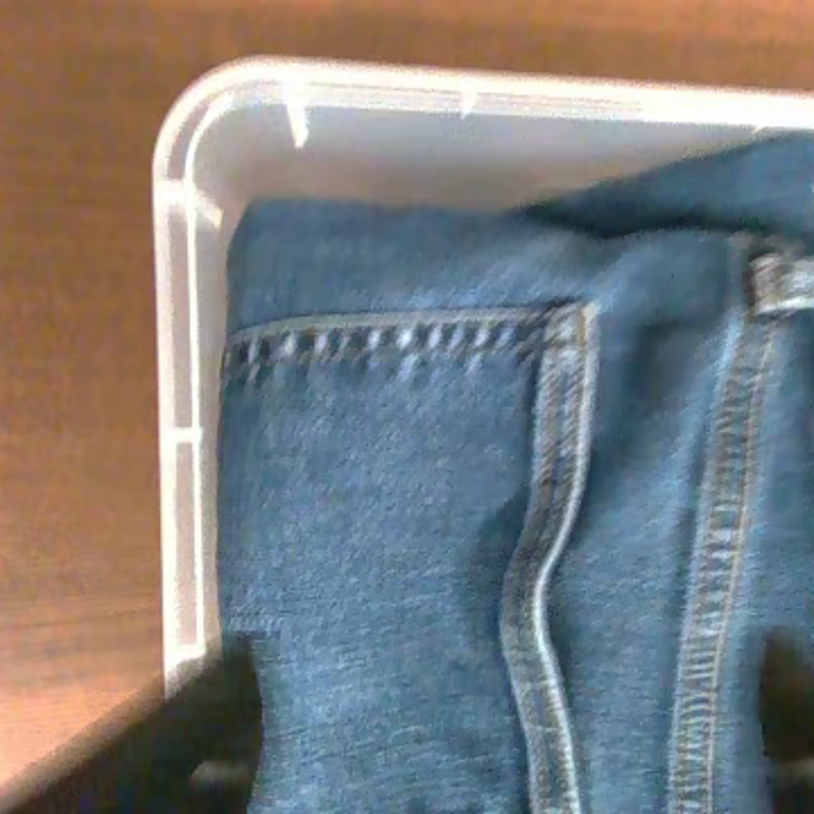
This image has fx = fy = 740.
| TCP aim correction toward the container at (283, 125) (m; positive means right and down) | (-0.057, -0.055) |
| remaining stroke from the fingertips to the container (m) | 0.125 |
